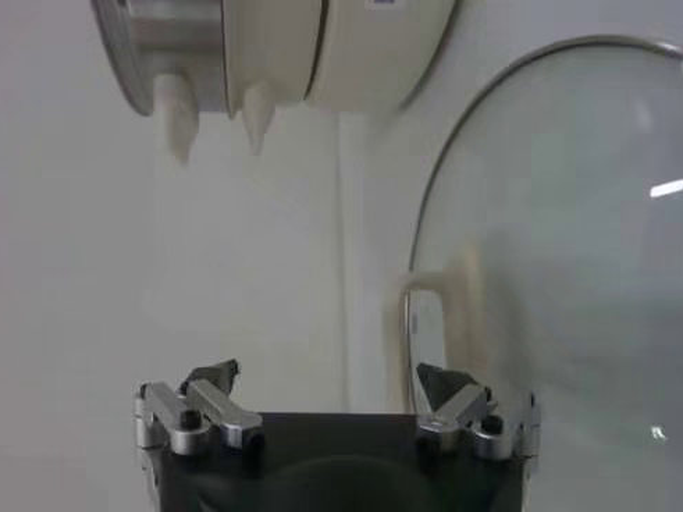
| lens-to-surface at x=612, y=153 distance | 196 millimetres. |
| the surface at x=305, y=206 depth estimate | 607 millimetres. |
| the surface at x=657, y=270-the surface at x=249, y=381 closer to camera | The surface at x=657, y=270. |
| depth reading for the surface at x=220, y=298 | 573 millimetres. |
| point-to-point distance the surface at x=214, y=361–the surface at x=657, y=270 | 490 millimetres. |
